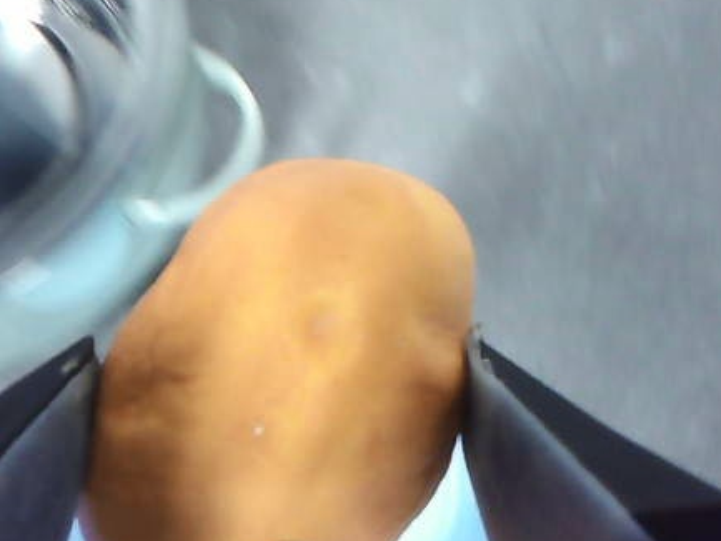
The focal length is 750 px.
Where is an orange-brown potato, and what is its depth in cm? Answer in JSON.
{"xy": [282, 388], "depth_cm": 10.1}
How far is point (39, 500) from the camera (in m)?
0.102
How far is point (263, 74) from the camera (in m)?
0.425
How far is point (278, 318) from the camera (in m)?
0.106
